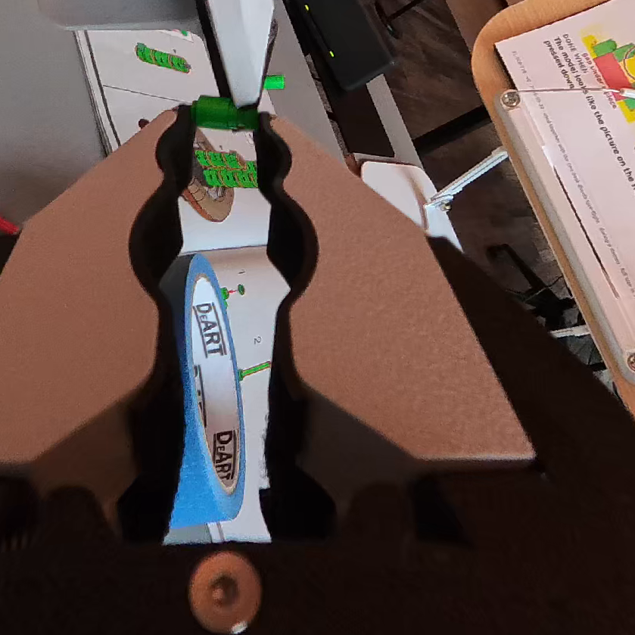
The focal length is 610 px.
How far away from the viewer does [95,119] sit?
0.954ft

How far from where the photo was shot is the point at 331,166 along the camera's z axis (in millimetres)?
110

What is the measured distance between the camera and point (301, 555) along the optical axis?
0.060m

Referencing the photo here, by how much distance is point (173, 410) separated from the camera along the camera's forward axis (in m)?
0.081

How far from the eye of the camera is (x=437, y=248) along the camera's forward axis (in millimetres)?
96

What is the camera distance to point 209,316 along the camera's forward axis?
0.281m

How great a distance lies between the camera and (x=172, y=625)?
2.16 inches

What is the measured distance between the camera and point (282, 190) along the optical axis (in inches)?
4.06

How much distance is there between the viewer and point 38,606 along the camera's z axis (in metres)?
0.054
